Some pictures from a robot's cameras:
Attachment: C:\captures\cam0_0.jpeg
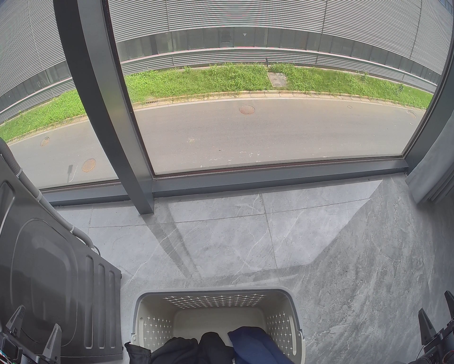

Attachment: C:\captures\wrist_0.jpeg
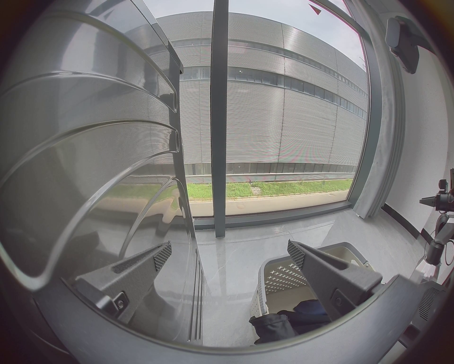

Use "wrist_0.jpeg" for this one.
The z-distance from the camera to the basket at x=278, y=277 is 346 millimeters.
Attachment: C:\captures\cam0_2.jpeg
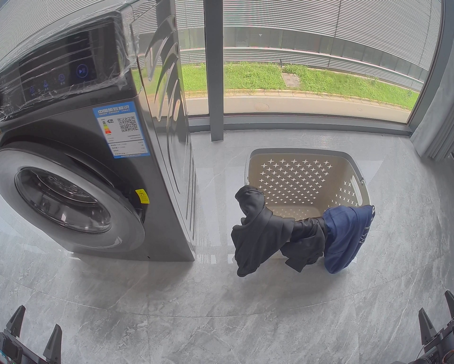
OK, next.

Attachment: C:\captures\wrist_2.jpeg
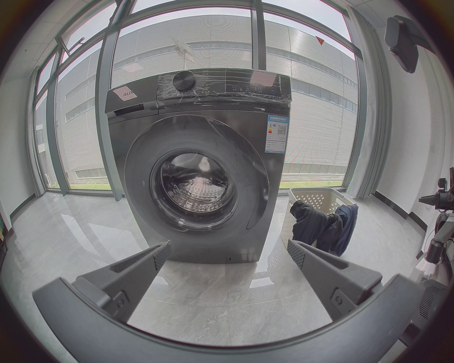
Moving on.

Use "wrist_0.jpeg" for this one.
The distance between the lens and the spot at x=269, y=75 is 554 millimeters.
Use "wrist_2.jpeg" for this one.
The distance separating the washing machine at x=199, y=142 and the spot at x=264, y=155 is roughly 189 millimeters.
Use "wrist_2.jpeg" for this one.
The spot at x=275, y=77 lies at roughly 260 millimeters from the camera.
